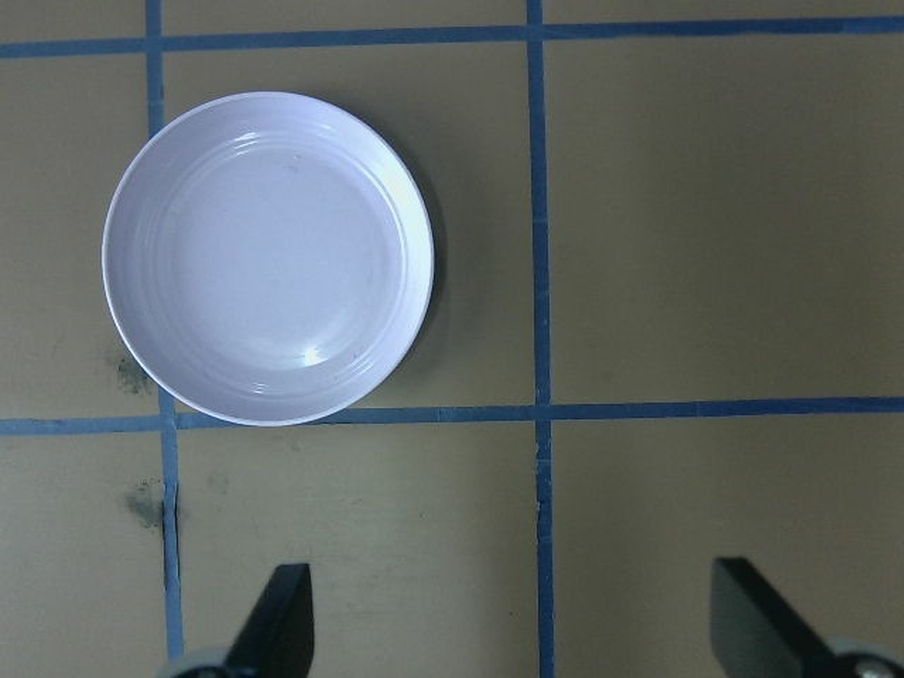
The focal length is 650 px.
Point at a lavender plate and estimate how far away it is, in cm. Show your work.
Position in the image: (269, 260)
Edges: (268, 92), (268, 425)
Apparent size = 425 − 92 = 333 px
True size ≈ 19.8 cm
Distance from the camera = focal length × true size / apparent size = 650 × 19.8 / 333 = 38.6 cm
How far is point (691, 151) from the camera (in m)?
0.407
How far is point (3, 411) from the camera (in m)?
0.418
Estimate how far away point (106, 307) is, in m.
0.415
